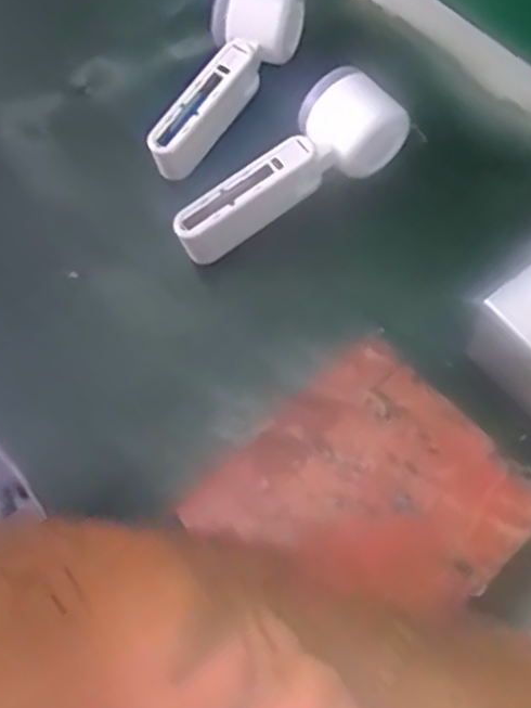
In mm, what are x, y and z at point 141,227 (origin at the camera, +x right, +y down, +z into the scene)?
(-96, -99, 592)

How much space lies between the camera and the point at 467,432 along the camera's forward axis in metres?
0.396

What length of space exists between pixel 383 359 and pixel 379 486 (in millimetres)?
69

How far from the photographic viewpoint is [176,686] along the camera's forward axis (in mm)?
273

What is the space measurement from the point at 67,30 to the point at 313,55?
51.2 centimetres

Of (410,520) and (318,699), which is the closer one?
(318,699)

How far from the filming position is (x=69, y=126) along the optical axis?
0.524 metres

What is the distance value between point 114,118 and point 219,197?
130 millimetres

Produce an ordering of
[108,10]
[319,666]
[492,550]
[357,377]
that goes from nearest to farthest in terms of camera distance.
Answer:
[319,666] → [492,550] → [357,377] → [108,10]

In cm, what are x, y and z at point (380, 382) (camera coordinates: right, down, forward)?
(6.3, 1.5, 41.1)

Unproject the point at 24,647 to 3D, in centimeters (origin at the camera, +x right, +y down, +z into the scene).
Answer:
(-7.1, 8.6, 24.7)

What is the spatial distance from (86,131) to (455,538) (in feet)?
1.193

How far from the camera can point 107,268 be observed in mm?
611

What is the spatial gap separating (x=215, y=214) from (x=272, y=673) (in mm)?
276

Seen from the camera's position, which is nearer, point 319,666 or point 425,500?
point 319,666

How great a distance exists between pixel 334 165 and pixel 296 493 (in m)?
0.212

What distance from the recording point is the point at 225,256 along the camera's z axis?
0.490 meters

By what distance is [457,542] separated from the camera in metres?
0.377

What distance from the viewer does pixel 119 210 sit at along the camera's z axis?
1.909 ft

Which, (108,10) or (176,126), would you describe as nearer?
(176,126)

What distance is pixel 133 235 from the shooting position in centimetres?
59.1

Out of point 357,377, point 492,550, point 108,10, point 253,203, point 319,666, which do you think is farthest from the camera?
point 108,10

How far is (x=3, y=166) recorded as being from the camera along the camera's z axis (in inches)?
20.90
